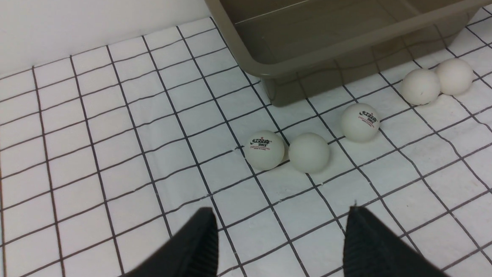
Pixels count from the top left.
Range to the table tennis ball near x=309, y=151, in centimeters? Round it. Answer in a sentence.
The range from the camera to the table tennis ball near x=309, y=151 is 36 cm.
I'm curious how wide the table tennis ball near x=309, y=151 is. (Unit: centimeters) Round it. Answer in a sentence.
For the table tennis ball near x=309, y=151, the width is 4 cm.
